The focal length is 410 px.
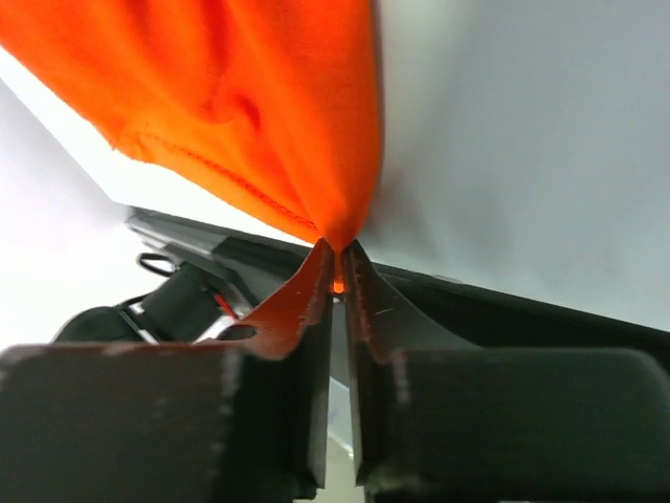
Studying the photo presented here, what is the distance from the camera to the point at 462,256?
5.16 inches

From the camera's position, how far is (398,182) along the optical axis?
13.0cm

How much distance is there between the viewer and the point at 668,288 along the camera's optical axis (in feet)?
0.303

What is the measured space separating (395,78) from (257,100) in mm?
59

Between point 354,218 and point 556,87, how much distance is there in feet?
0.252

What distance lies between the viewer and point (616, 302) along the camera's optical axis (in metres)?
0.104

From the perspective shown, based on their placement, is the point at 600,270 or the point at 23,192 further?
the point at 23,192

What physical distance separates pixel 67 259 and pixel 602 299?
2.145 ft

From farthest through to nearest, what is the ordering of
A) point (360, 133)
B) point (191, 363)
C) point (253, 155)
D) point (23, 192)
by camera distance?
point (23, 192) > point (253, 155) > point (360, 133) > point (191, 363)

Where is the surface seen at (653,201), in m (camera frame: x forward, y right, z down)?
(0.083, 0.067, -0.012)

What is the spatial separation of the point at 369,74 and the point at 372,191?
0.130 ft

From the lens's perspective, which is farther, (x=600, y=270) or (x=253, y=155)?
(x=253, y=155)

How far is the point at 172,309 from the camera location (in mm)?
367

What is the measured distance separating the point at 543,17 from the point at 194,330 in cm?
36.0

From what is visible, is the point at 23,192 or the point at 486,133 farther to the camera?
the point at 23,192

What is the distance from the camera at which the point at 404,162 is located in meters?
0.123

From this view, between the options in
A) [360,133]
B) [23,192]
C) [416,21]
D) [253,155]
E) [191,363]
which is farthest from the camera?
[23,192]

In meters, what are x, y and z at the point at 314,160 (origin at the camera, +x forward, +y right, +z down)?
(0.136, -0.007, -0.033)

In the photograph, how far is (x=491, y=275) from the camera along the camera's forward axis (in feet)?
0.420

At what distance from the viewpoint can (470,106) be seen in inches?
3.84

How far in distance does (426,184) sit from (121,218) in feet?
1.969

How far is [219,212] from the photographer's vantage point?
0.924 feet

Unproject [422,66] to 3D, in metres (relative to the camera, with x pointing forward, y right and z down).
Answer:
(0.099, 0.022, -0.047)
